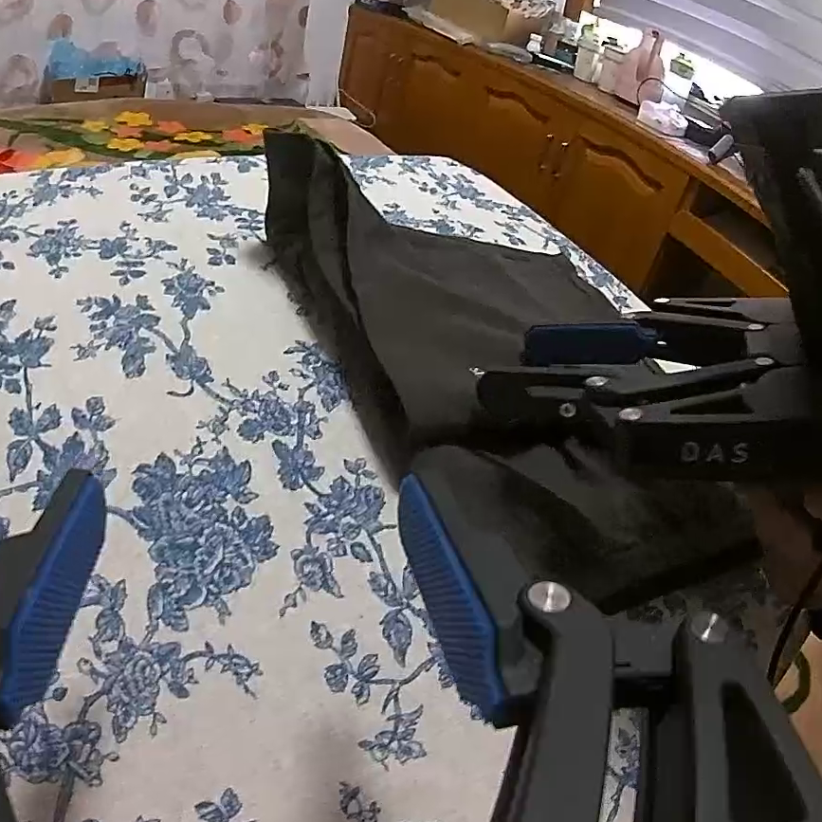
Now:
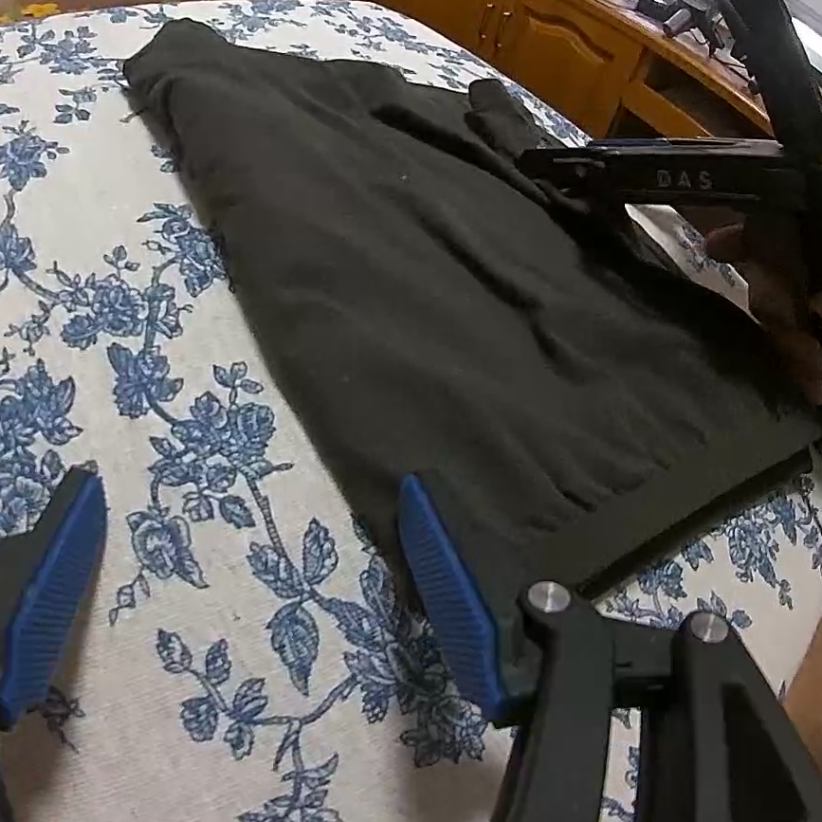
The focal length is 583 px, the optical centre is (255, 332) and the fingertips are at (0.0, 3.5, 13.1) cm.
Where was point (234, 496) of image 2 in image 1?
[359, 542]
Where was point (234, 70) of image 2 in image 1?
[351, 233]
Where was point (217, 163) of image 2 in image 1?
[339, 311]
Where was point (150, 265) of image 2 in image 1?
[296, 387]
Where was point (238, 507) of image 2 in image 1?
[362, 549]
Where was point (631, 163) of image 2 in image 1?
[669, 326]
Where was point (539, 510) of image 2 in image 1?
[561, 548]
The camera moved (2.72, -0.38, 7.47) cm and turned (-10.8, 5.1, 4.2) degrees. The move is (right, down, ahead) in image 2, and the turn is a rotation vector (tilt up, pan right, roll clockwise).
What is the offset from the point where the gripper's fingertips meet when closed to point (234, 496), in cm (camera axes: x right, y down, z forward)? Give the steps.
Match in image 1: (359, 542)
Lens distortion: too large to triangulate
Estimated depth ~ 13.0 cm
Right of the camera = (x - centre x) * depth / focal length = (234 - 255) * 13.0 / 583 = -0.5 cm
Down from the camera = (y - centre y) * depth / focal length = (496 - 332) * 13.0 / 583 = 3.7 cm
Offset = (right, down, depth) - fingertips = (-0.5, 3.7, 13.0) - (0.0, 3.5, 13.1) = (-0.5, 0.2, -0.1) cm
Would closing now pinch that exact spot? yes
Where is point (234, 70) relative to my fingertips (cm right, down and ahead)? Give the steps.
Match in image 1: (351, 233)
Lens distortion: large, but it mostly cancels out here
Without the rotation = (351, 233) rotated by (10.8, -5.1, -4.2) degrees = (290, 111)
Disparity in x = 290 - 234 = 56 px
Pixels from centre = 290 - 255 = 35 px
Depth = (focal length * move right - pixels from centre * move ahead) / disparity = (583 * 2.72 - 35 * 7.47) / 56 = (1585.76 - 261.45) / 56 = 1324.31 / 56 = 23.6 cm
Right of the camera ~ -0.9 cm
Down from the camera ~ -11.4 cm
Offset = (right, down, depth) - fingertips = (-0.9, -11.4, 23.6) - (0.0, 3.5, 13.1) = (-0.9, -14.9, 10.5) cm
Would closing now pinch that exact spot? no
